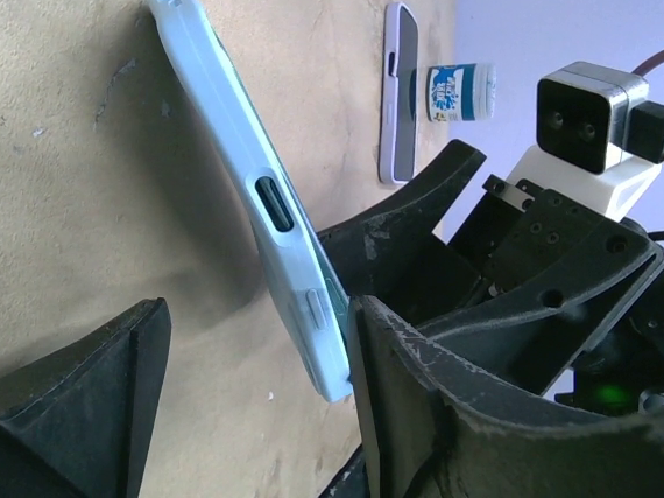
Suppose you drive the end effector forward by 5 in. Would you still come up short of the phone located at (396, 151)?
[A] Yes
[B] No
[A]
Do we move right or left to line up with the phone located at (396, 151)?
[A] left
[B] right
[B]
